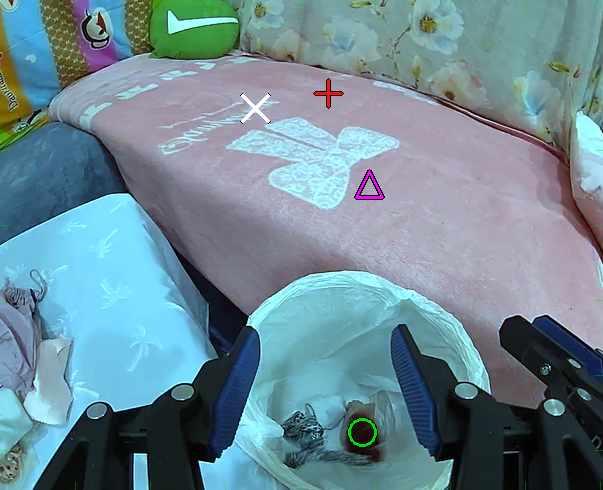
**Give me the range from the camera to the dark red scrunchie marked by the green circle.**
0.369 meters.

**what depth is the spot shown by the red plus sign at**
About 0.700 meters.

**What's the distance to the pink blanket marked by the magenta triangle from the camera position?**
Roughly 0.436 meters.

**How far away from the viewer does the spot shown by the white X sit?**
It's roughly 0.605 meters from the lens.

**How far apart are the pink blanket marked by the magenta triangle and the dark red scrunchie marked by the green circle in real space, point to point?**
The distance is about 0.355 meters.

